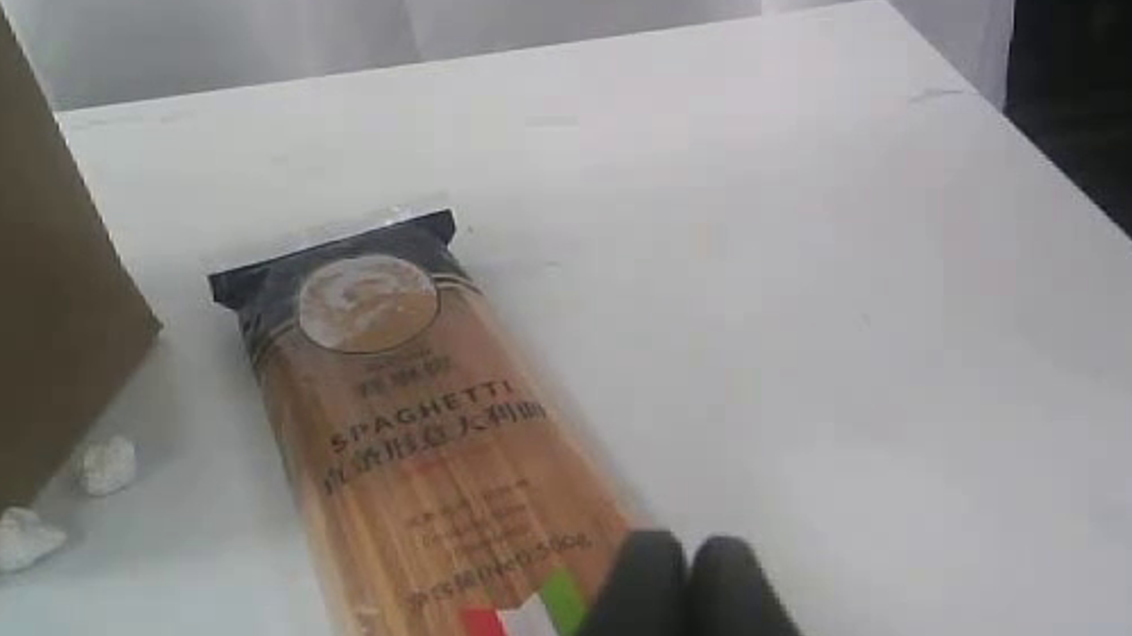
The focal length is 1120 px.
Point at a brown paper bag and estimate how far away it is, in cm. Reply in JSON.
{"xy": [60, 323], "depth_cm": 40.4}
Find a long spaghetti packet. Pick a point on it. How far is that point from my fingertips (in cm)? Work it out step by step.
Where the fingertips would meet: at (681, 618), depth ~ 12.0 cm
Long spaghetti packet: at (464, 521), depth ~ 32.4 cm
Forward = object depth - fingertip depth = 32.4 - 12.0 = 20.4 cm
Right of the fingertips ~ -6.4 cm
Down from the fingertips ~ 2.6 cm
Total distance = sqrt(forward**2 + right**2 + down**2) = sqrt(20.4**2 + (-6.4)**2 + 2.6**2) = 21.5 cm
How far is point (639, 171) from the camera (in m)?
0.558
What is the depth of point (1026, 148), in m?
0.545
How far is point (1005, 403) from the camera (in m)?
0.392
